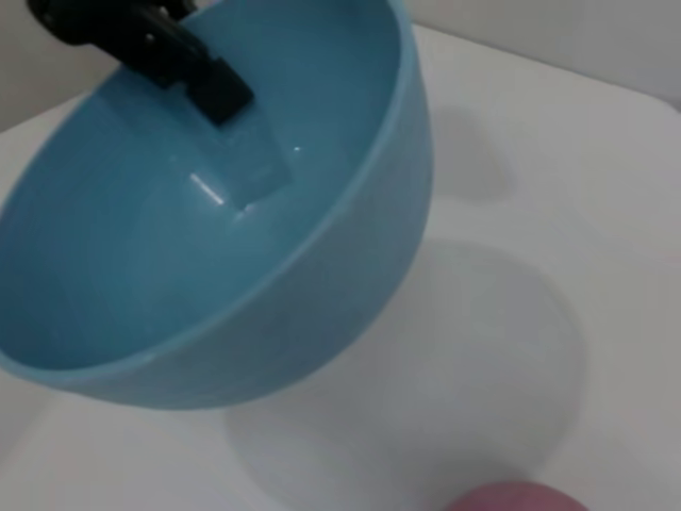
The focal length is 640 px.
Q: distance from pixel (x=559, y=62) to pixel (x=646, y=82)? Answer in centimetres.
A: 6cm
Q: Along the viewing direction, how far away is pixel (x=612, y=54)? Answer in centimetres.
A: 42cm
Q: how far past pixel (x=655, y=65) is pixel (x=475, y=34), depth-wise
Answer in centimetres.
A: 9cm
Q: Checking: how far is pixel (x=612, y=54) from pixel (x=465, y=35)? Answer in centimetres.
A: 12cm
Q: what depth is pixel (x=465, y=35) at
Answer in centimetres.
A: 50cm
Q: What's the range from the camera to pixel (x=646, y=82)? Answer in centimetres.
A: 41cm
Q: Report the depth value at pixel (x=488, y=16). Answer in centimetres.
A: 48cm
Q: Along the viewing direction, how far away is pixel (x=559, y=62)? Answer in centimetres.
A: 45cm
